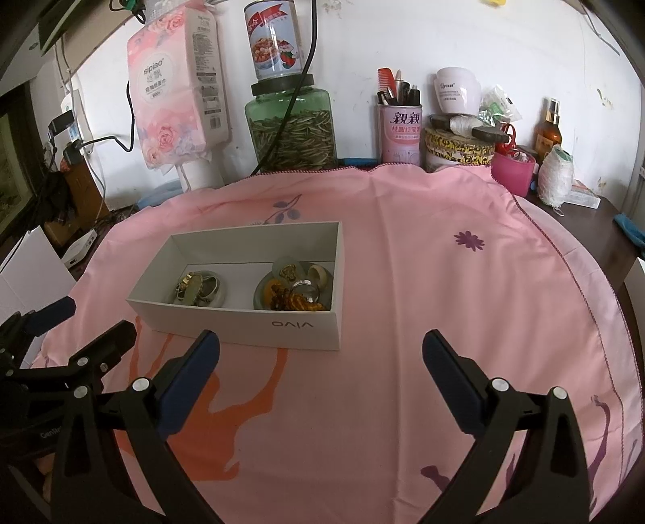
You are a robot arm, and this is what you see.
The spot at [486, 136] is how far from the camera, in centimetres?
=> Estimated at 22.9 cm.
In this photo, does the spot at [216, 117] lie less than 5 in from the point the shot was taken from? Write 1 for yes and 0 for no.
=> 0
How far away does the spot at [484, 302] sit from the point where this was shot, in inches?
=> The depth is 6.8 in.
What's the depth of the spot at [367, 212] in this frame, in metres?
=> Estimated at 0.289 m.
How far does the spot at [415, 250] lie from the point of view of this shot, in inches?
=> Its depth is about 9.1 in.
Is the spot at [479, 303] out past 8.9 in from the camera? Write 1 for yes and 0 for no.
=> 0
